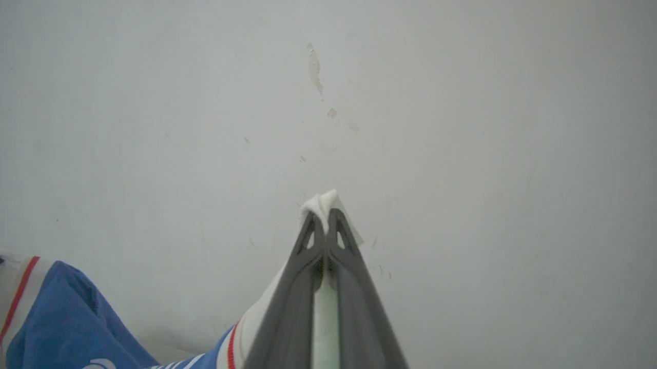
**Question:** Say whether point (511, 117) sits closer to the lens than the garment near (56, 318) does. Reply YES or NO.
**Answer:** NO

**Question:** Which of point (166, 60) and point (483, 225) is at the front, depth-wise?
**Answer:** point (483, 225)

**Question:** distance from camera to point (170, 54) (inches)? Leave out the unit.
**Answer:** 20.4

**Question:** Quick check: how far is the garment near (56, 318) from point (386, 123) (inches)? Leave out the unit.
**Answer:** 18.1

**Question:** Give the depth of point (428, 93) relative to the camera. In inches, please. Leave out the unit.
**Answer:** 16.3

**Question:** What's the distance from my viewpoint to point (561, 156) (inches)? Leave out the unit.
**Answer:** 14.9

